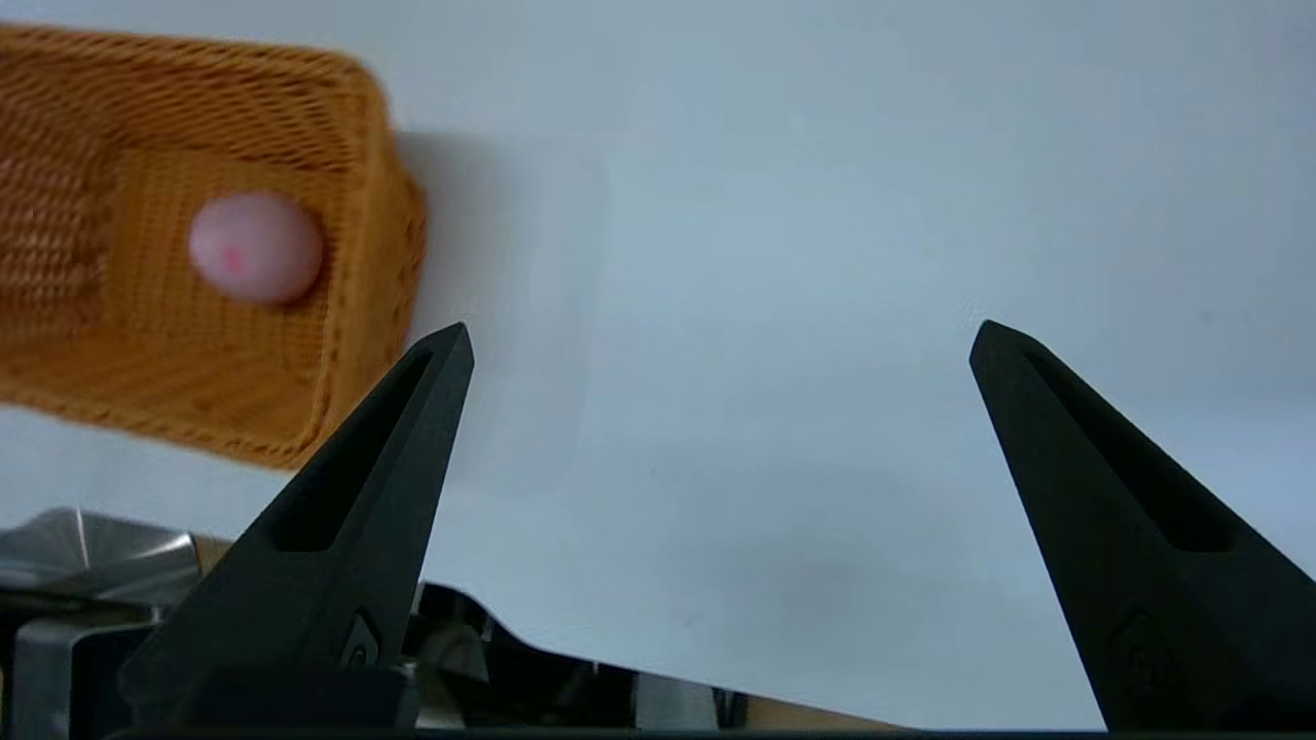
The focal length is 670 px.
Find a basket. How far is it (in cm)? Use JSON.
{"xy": [152, 121], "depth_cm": 39.1}
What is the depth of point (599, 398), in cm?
36.6
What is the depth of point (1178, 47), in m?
0.30
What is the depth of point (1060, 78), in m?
0.31
